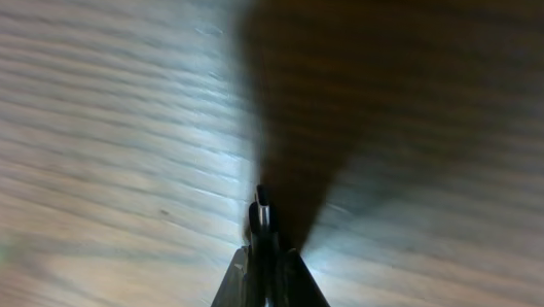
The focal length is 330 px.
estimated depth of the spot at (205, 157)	3.0 inches
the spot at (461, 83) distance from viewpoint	2.1 inches
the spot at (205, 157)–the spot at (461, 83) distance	2.0 inches
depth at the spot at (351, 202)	3.0 inches
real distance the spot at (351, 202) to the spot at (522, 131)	1.4 inches
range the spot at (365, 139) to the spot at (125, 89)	1.9 inches
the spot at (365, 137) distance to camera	2.5 inches
